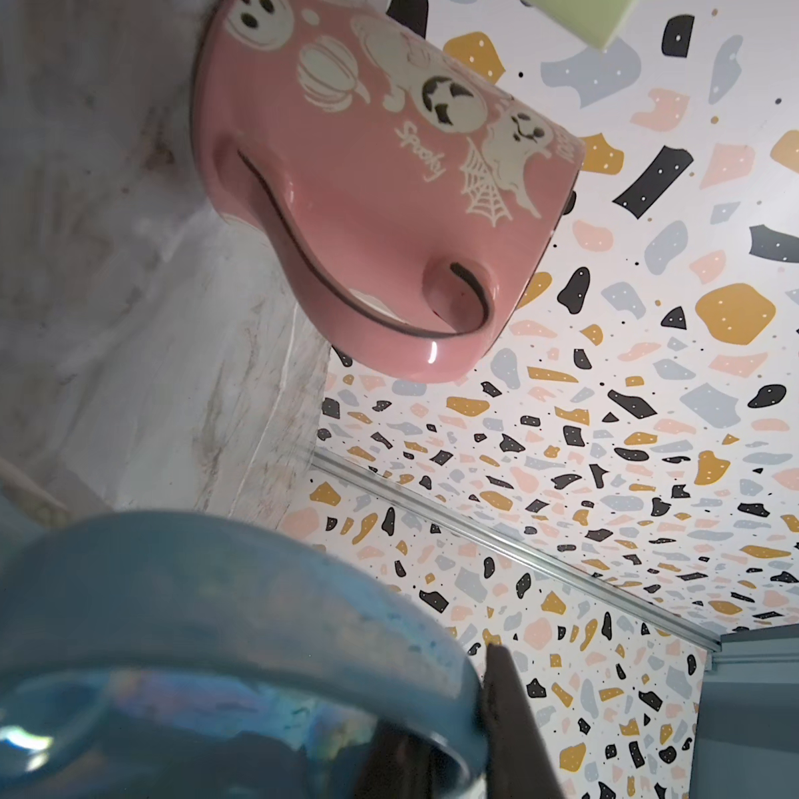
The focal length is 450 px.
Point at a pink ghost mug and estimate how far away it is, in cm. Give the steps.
Pixel: (402, 181)
Edges: (196, 74), (525, 286)
Apparent size = √((525 − 196)² + (286 − 74)²) = 391 px
Real size ≈ 11.6 cm
Distance from the camera = focal length × real size / apparent size = 450 × 11.6 / 391 = 13.4 cm
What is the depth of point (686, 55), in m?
0.264
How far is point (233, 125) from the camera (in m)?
0.139
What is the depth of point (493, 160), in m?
0.140
